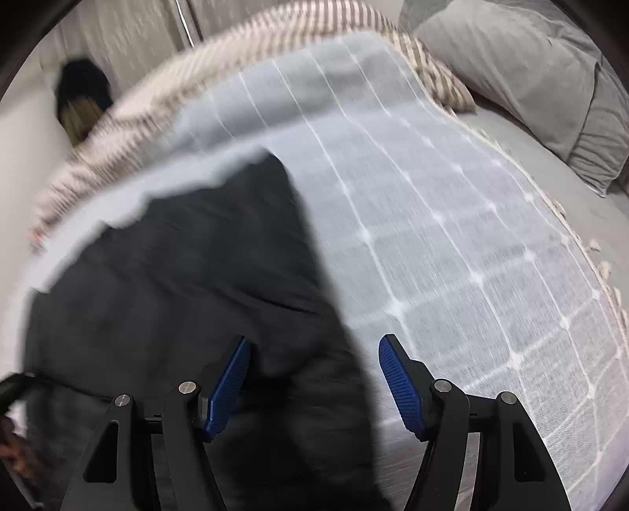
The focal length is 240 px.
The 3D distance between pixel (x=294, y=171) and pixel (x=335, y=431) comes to 286 millimeters.
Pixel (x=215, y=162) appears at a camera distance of 381 millimeters.
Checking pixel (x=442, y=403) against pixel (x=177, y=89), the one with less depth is pixel (x=442, y=403).
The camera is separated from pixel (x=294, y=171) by 294 millimeters.
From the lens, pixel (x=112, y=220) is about 379 millimeters away.
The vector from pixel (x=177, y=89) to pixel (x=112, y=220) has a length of 332 millimeters.
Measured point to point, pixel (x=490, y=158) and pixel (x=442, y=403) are 335 millimeters apart.
